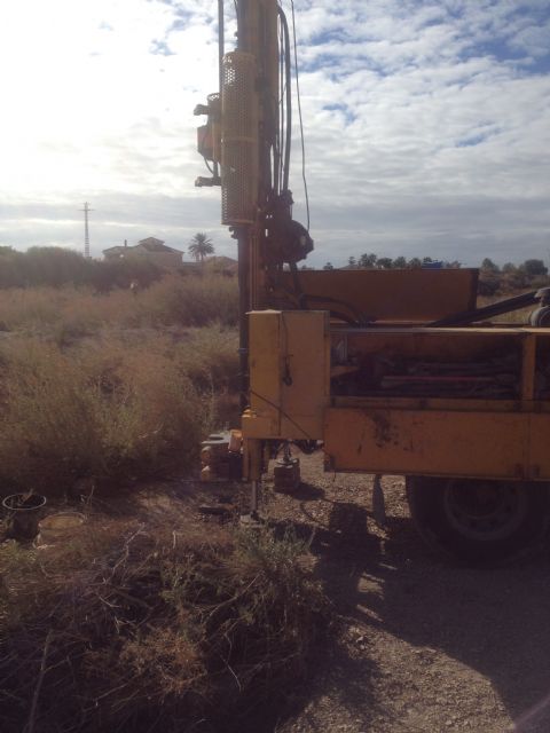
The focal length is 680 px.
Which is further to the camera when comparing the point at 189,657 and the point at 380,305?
the point at 380,305

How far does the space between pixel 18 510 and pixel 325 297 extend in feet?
10.7

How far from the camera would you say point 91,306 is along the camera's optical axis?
19484mm

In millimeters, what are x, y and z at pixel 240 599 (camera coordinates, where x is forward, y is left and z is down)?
(3910, 201, 1344)

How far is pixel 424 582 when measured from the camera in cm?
480

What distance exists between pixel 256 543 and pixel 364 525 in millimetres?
2115

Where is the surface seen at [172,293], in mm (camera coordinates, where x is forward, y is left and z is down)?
(19547, 2954, -2096)

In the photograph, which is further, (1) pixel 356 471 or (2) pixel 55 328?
(2) pixel 55 328

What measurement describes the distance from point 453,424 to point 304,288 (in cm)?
235

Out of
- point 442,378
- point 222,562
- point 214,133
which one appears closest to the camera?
point 222,562

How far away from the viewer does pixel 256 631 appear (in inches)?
149

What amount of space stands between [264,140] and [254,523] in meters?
3.40

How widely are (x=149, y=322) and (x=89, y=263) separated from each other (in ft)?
76.3

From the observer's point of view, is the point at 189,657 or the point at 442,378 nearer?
the point at 189,657

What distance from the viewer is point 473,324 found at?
6.29 m

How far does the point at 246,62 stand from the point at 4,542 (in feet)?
14.3

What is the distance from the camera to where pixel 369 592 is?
467 centimetres

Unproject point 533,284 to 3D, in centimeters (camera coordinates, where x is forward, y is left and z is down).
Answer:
(2995, -1140, -362)

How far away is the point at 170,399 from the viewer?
7750 mm

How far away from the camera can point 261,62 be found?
20.1 feet

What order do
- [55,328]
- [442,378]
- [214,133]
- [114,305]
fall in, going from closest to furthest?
[442,378] → [214,133] → [55,328] → [114,305]

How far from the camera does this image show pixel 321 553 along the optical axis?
5340mm

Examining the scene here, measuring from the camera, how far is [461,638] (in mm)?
4035
